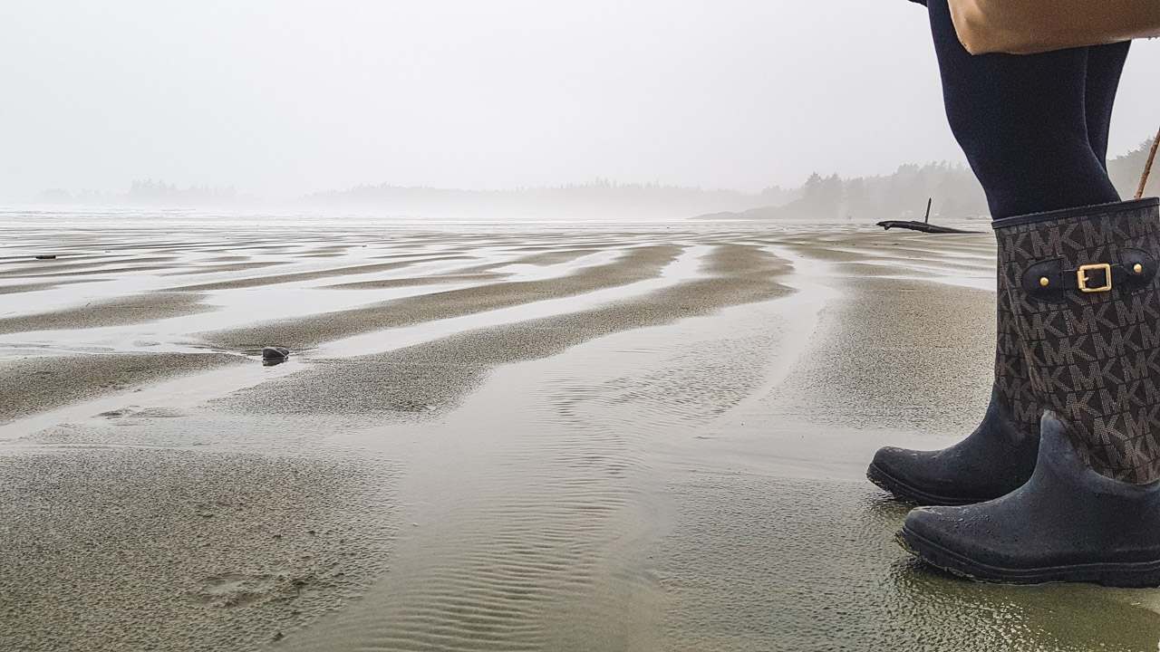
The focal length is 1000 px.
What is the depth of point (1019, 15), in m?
0.704
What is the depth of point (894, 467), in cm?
91.3
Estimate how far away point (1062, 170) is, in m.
0.767
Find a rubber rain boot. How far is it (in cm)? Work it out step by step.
Pixel: (982, 448)
Edge pixels: (923, 503), (1027, 371)
Apparent span = sqrt((1027 - 923)^2 + (503 - 371)^2) = 168 px
True span ≈ 15.0 cm
Depth = focal length * true span / apparent span = 1000 * 15.0 / 168 = 89.3 cm
